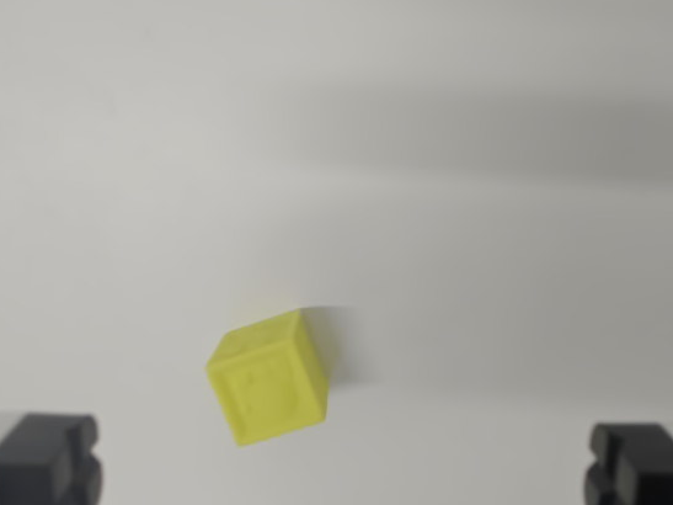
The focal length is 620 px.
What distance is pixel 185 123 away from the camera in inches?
14.91

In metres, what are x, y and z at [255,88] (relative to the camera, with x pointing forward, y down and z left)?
(0.372, -0.097, 0.048)

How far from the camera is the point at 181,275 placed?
0.400m

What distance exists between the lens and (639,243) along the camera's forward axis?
1.251ft

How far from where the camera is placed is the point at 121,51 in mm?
371

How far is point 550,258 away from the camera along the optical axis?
386mm

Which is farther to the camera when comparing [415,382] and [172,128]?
[415,382]

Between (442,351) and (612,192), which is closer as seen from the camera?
(612,192)

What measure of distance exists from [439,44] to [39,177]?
0.254m

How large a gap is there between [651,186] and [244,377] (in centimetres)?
26.7

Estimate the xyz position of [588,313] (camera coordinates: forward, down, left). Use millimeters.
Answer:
(392, 39, -160)

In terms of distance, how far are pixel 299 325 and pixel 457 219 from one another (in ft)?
0.384

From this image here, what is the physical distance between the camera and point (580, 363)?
1.312 ft

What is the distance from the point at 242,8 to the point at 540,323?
10.33 inches

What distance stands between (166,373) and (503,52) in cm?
29.1

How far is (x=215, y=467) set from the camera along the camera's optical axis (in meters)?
0.429

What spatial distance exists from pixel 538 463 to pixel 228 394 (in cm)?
21.5

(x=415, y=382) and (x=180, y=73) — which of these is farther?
(x=415, y=382)

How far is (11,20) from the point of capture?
0.371 m

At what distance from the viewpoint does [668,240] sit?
38.0 cm

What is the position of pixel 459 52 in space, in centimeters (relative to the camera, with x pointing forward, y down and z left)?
(36.2, -11.5, -7.1)
